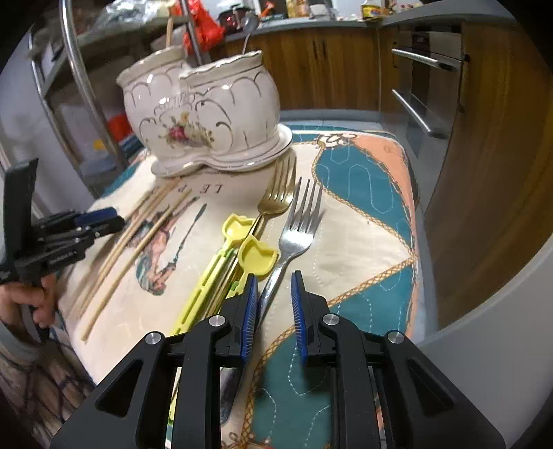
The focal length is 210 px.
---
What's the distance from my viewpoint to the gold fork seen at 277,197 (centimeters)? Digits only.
18.3

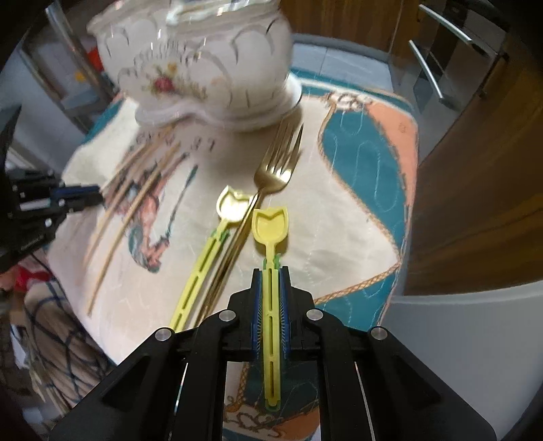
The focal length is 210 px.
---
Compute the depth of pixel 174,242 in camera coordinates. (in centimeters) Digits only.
14.9

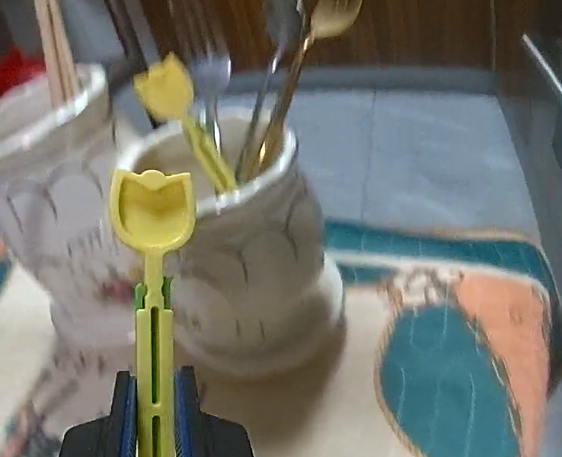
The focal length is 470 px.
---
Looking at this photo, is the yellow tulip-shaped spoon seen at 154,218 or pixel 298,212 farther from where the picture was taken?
pixel 298,212

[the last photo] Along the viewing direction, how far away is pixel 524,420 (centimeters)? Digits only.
20.4

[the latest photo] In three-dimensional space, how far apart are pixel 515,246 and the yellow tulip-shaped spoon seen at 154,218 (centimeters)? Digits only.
26.9

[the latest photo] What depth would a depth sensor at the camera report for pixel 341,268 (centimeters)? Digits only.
29.5

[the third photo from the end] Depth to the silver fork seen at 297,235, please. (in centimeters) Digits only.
15.1

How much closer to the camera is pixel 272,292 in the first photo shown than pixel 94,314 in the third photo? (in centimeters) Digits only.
11.8

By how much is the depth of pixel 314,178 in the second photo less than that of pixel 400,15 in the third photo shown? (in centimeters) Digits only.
123.3

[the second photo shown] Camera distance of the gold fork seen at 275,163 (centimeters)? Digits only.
16.3

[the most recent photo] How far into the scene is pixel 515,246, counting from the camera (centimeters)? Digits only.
30.3

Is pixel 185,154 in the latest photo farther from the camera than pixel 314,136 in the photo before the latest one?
yes

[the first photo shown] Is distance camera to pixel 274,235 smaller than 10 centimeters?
no

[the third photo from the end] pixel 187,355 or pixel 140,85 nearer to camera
pixel 187,355

